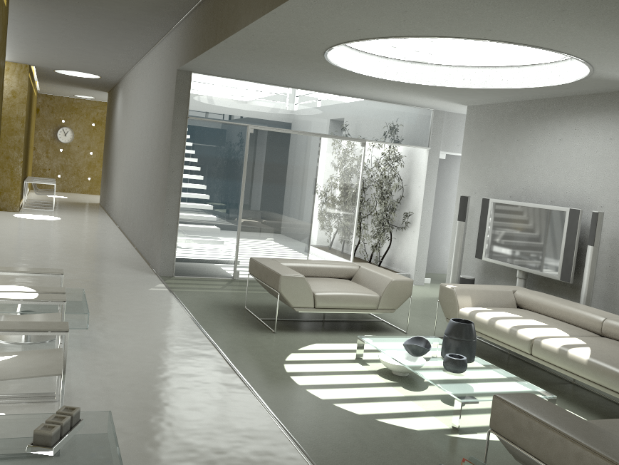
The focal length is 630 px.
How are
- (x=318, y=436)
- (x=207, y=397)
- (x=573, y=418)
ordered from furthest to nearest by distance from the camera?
(x=207, y=397) → (x=318, y=436) → (x=573, y=418)

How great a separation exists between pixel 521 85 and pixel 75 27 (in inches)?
246

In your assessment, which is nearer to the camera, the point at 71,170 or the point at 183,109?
the point at 183,109

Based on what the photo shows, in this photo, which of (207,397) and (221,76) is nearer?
(207,397)

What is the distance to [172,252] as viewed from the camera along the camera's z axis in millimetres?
8338

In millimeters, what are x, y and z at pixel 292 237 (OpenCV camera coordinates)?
(-243, 65, 8918)

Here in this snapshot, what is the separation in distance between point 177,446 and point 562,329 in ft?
11.9

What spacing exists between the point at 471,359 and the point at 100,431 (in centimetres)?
309

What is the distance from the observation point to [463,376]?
464cm

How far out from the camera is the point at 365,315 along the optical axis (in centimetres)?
727

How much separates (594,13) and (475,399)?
2.53 metres

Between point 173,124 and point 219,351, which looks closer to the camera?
point 219,351

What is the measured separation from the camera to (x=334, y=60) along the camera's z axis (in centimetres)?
648

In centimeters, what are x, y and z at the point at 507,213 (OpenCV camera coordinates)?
(236, -23, 760)

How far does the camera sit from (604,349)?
4999mm

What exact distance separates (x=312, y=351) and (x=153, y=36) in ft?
19.0

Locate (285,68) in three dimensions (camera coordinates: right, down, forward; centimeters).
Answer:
(-28, -186, 715)

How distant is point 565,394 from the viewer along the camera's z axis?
517cm

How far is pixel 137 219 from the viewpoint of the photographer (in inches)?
421

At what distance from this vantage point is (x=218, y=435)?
3.65 meters

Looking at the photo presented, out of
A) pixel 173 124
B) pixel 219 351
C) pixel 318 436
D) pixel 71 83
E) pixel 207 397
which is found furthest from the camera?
pixel 71 83

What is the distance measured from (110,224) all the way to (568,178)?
32.1 ft

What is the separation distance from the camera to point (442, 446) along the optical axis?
12.7 ft
